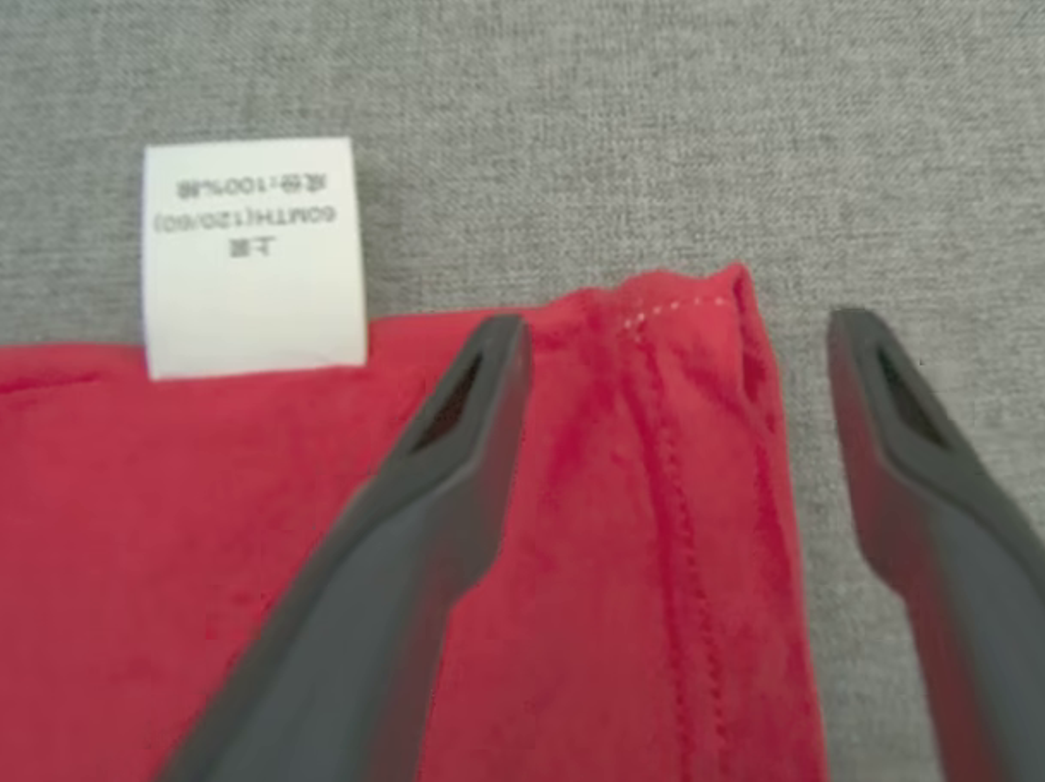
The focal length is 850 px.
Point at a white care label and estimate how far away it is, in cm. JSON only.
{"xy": [253, 232], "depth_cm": 10.8}
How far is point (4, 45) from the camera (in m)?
0.133
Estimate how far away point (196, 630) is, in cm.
10.6
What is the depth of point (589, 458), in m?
0.116
